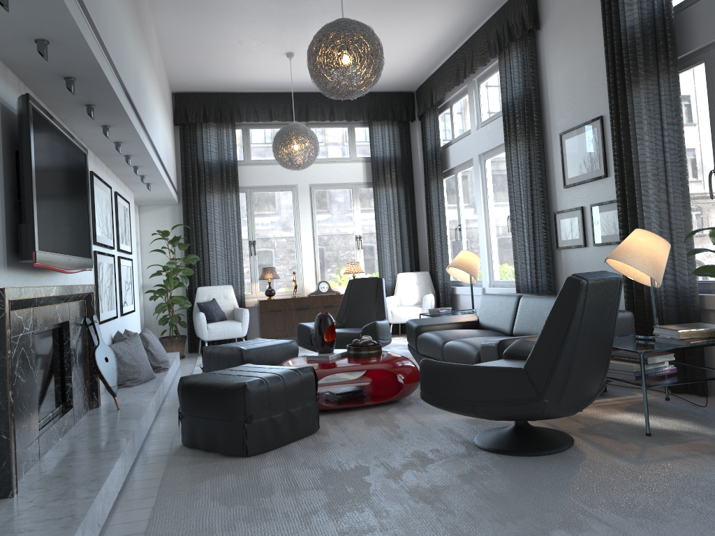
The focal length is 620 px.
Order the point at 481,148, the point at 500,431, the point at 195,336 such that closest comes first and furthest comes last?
the point at 500,431 < the point at 481,148 < the point at 195,336

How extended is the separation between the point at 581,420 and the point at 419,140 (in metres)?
5.81

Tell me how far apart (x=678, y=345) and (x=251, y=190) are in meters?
5.93

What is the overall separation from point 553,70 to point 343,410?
3.36 meters

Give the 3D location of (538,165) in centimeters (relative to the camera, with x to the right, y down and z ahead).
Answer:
(160, -68, 545)

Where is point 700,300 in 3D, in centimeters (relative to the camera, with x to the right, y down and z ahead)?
(208, 35, 376)

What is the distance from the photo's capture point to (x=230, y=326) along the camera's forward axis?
716 centimetres

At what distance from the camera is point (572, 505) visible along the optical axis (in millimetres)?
2213

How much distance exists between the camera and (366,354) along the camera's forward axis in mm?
4155

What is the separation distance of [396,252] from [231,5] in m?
4.01

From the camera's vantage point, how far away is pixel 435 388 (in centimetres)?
289

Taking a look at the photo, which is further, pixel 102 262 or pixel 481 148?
pixel 481 148

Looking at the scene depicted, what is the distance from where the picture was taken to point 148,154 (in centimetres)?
474

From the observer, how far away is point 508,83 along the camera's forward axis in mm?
5833

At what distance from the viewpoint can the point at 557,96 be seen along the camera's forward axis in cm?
524

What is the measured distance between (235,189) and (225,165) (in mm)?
330

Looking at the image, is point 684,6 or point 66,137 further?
point 684,6

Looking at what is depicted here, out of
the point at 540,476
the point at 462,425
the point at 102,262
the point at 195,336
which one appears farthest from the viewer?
the point at 195,336

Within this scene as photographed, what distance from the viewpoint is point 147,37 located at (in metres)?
5.08

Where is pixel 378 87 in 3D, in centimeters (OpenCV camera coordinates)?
(27, -208, 825)

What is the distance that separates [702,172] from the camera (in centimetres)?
381

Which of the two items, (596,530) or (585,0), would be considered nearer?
(596,530)

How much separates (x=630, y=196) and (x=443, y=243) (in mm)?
3674
